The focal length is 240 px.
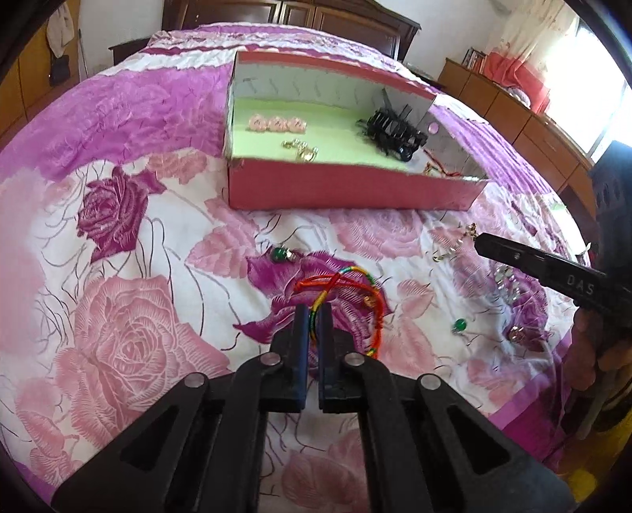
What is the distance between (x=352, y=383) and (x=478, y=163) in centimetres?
30.0

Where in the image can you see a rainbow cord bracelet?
(348, 292)

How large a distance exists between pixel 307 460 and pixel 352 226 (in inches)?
6.25

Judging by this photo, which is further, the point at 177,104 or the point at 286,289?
the point at 177,104

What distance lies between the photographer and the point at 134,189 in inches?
5.50

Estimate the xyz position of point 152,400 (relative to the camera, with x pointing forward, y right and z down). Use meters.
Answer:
(0.079, -0.075, 0.067)

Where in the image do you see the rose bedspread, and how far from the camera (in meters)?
[130,237], 0.122 meters

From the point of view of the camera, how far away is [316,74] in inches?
8.80

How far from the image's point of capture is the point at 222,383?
0.07 m

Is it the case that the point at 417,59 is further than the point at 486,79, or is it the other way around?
the point at 417,59

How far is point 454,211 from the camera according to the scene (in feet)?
0.79

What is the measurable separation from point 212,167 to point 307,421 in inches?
7.54

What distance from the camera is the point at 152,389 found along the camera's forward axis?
0.08 m

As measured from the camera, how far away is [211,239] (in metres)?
0.14

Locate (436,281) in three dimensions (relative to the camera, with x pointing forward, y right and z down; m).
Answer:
(0.175, 0.095, 0.020)

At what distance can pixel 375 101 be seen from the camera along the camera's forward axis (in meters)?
0.27

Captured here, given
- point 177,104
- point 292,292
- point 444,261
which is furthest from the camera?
point 177,104

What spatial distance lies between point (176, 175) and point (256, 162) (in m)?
0.08

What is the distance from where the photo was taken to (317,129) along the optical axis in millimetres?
262
